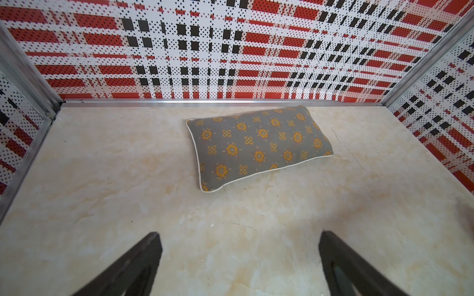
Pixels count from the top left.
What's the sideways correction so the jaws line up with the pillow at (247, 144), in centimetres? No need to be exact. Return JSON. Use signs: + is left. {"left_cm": -2}
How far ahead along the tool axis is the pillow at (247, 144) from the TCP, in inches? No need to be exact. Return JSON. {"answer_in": 11}
